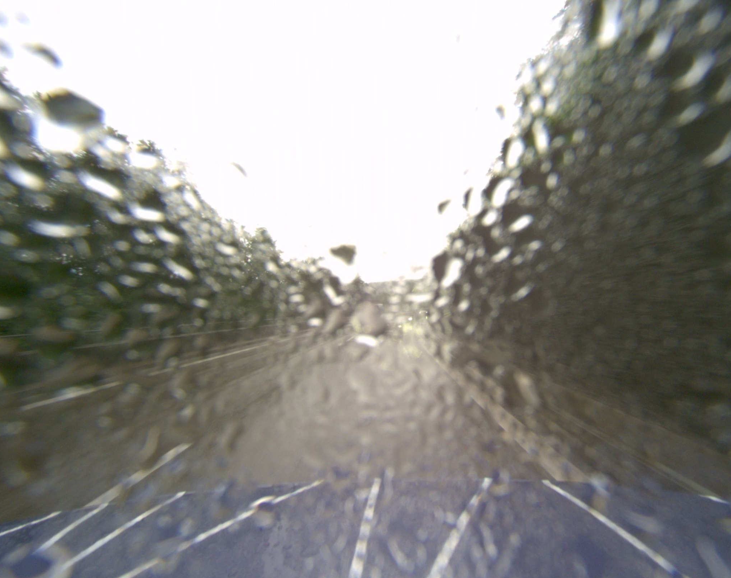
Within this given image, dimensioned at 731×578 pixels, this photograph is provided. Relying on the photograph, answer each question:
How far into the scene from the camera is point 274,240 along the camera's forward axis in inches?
2021

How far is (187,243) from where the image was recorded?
2699 centimetres

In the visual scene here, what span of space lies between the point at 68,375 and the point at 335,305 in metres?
50.4

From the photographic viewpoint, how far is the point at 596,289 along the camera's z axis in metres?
5.14

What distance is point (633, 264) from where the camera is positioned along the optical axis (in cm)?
448

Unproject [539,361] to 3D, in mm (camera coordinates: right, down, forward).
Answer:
(3526, 1475, 6397)

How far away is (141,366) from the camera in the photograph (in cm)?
1060

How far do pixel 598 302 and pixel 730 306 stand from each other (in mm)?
1955

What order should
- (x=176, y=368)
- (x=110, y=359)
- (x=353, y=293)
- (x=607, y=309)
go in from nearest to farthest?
1. (x=607, y=309)
2. (x=110, y=359)
3. (x=176, y=368)
4. (x=353, y=293)

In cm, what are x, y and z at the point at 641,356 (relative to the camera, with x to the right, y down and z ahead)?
(347, 85, 392)

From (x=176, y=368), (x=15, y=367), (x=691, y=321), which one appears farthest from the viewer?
(x=176, y=368)

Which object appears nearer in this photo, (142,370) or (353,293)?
(142,370)

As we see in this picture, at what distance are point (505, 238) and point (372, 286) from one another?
68142 millimetres

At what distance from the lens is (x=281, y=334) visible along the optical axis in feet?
76.5

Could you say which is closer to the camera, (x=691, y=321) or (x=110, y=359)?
(x=691, y=321)

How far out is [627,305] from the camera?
438 cm

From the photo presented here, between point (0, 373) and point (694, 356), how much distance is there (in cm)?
1172

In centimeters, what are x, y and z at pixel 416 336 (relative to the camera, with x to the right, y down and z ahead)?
(323, 304, 2041)

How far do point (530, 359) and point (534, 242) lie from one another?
128 inches

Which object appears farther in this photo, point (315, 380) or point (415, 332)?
point (415, 332)

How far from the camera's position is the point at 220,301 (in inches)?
1054

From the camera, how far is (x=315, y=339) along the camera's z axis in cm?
2055

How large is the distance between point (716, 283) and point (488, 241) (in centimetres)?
1057
